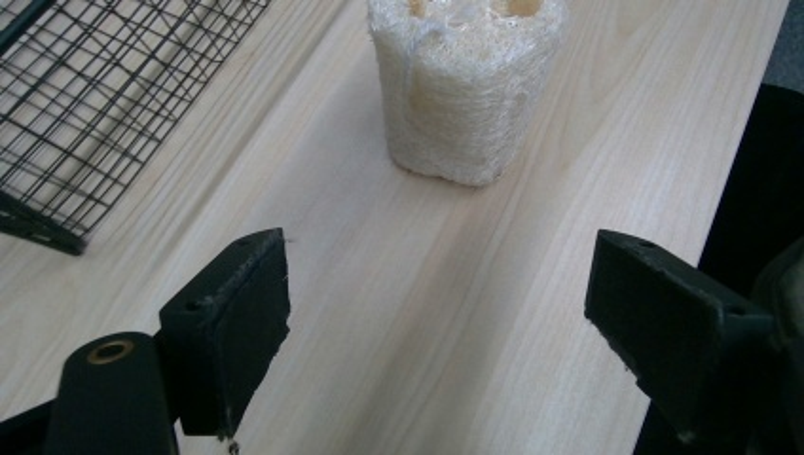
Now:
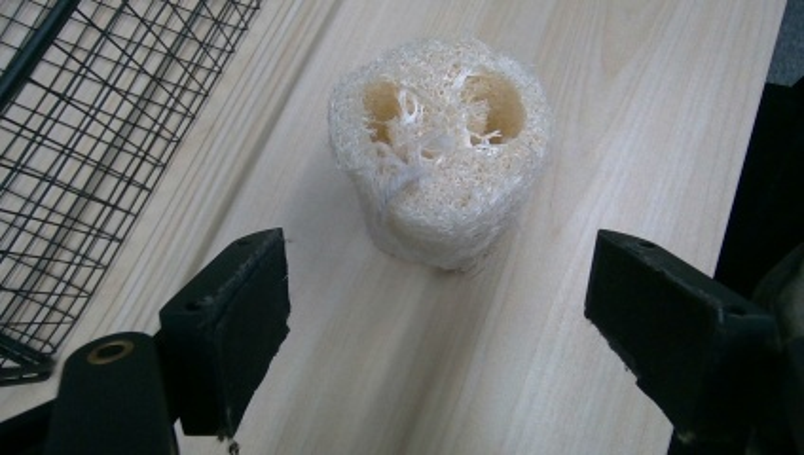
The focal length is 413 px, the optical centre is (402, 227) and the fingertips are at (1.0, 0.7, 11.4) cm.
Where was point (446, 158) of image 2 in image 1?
[469, 26]
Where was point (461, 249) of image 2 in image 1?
[475, 133]
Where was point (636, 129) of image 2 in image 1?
[646, 83]
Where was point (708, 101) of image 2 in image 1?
[714, 69]
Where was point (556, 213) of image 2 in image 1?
[565, 150]
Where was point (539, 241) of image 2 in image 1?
[548, 174]
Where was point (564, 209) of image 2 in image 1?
[572, 148]
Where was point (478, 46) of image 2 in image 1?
out of view
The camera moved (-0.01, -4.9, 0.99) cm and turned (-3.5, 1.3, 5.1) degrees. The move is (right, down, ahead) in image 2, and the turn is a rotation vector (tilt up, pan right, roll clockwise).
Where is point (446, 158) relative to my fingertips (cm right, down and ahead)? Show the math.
Same point in image 1: (469, 26)
Lens distortion: small
With the camera's turn undone = (469, 26) rotated by (3.5, -1.3, -5.1) degrees = (442, -10)
Shift in y = -10 − 158 = -168 px
Pixels from centre = -10 − 227 = -237 px
Depth = (focal length × move down − pixels from centre × move ahead) ÷ shift = (413 × (-4.9) − (-237) × 0.99) ÷ (-168) = (-2023.7 − (-234.63)) ÷ (-168) = -1789.07 ÷ (-168) = 10.6 cm
Right of the camera = (x − centre x) × depth ÷ focal length = (446 − 402) × 10.6 ÷ 413 = 1.1 cm
Down from the camera = (y − centre y) × depth ÷ focal length = (158 − 227) × 10.6 ÷ 413 = -1.8 cm
Offset = (right, down, depth) − fingertips = (1.1, -1.8, 10.6) − (1.0, 0.7, 11.4) = (0.1, -2.5, -0.8) cm
Would the fingertips close on that exact spot? no
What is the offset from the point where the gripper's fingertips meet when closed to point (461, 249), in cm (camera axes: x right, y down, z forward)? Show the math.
Same point in image 1: (475, 133)
Lens distortion: small
With the camera's turn undone = (475, 133) rotated by (3.5, -1.3, -5.1) degrees = (457, 101)
Shift in y = 101 − 249 = -148 px
Pixels from centre = 101 − 227 = -126 px
Depth = (focal length × move down − pixels from centre × move ahead) ÷ shift = (413 × (-4.9) − (-126) × 0.99) ÷ (-148) = (-2023.7 − (-124.74)) ÷ (-148) = -1898.96 ÷ (-148) = 12.8 cm
Right of the camera = (x − centre x) × depth ÷ focal length = (461 − 402) × 12.8 ÷ 413 = 1.8 cm
Down from the camera = (y − centre y) × depth ÷ focal length = (249 − 227) × 12.8 ÷ 413 = 0.7 cm
Offset = (right, down, depth) − fingertips = (1.8, 0.7, 12.8) − (1.0, 0.7, 11.4) = (0.8, 0.0, 1.4) cm
Would the fingertips close on that exact spot? maybe
